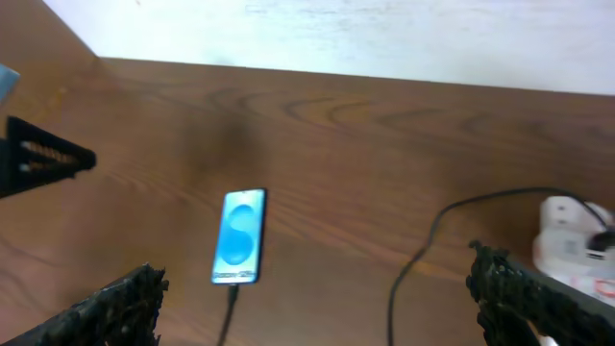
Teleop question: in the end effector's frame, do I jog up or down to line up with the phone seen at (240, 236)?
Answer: down
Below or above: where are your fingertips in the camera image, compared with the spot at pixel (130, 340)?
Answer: above
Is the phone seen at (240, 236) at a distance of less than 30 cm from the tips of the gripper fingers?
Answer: no
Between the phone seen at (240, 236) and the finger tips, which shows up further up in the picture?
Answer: the phone seen at (240, 236)
